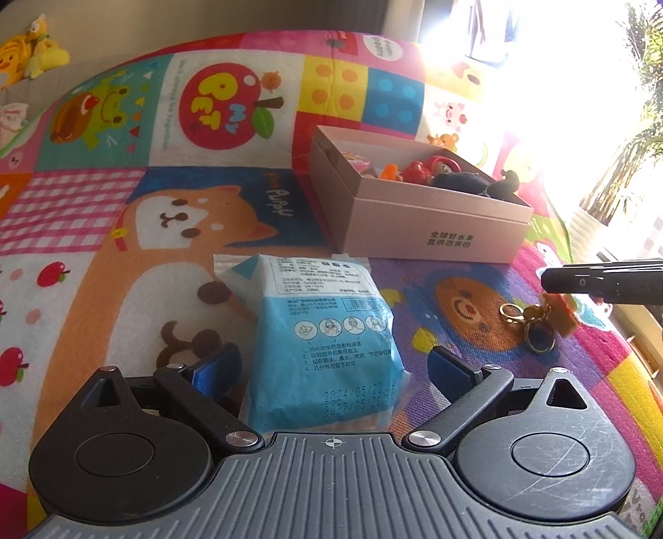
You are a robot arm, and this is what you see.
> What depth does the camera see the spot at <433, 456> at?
around 5.5 cm
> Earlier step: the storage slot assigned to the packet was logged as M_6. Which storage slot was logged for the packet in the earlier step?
Slot M_6
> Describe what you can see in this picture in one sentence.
A black gripper is facing a blue and white packet on a colourful cartoon-patterned mat, with an open pink box of small items behind it and a keyring off to the right.
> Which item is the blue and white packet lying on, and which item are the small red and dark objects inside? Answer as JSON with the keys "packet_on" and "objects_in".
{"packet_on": "colourful mat", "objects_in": "pink box"}
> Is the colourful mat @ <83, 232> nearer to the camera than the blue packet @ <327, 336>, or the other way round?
the blue packet
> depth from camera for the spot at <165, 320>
around 16.7 cm
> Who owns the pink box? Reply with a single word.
Unknown
